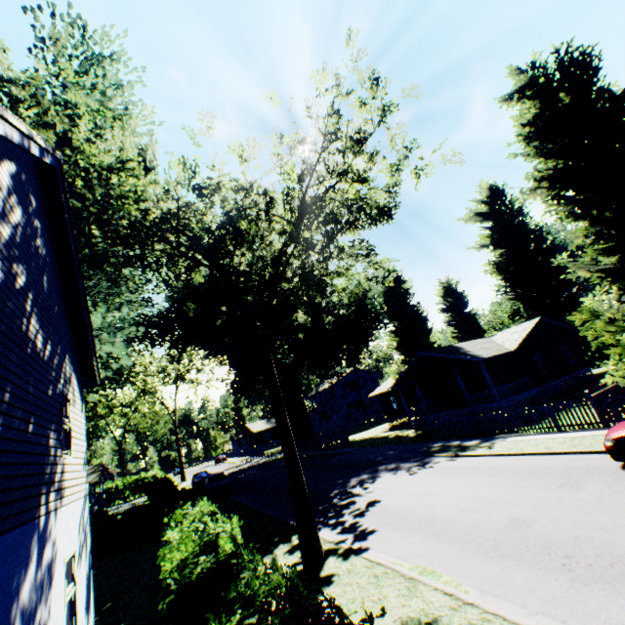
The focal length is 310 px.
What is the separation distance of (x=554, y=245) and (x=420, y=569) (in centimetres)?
3892

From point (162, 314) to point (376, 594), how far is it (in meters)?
36.1

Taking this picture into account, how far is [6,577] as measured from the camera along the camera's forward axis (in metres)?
3.97

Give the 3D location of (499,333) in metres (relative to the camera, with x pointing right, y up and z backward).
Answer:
(19.45, -2.18, -32.50)

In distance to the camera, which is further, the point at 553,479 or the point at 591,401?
the point at 591,401

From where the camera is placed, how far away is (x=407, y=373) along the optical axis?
31188 millimetres

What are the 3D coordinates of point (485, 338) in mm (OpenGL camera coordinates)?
(18391, -2746, -33156)

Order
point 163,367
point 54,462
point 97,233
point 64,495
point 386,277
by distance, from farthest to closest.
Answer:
point 163,367 > point 386,277 > point 97,233 > point 64,495 > point 54,462

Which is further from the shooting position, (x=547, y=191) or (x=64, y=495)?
(x=547, y=191)

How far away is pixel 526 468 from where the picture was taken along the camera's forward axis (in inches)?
453

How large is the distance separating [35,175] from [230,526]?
9282 mm

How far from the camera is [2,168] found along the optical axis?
17.4 feet

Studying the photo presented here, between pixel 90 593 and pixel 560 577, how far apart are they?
10.8 m

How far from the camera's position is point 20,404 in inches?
197

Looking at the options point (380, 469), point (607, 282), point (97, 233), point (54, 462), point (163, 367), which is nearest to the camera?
point (54, 462)

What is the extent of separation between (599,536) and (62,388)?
12.2 metres

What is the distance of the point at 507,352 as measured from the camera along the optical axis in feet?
83.0

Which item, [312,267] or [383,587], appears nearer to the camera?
[383,587]

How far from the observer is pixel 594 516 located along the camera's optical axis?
7.19 m

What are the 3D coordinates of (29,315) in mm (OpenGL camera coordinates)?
(-5287, -64, -5844)

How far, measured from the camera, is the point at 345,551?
887 centimetres

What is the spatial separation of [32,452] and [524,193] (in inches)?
746

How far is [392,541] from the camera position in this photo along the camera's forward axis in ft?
29.2
